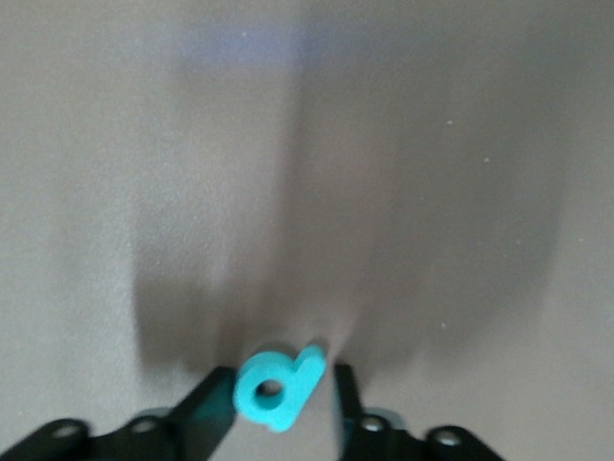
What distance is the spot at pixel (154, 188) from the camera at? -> 13.9 centimetres
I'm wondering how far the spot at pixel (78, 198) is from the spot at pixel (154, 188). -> 2.5 centimetres
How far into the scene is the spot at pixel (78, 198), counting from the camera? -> 13.9 centimetres
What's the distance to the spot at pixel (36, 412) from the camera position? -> 15.2 centimetres
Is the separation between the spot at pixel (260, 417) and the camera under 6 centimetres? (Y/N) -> N
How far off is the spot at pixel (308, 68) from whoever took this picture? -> 13.4 centimetres
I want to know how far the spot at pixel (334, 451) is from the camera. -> 16.1 centimetres
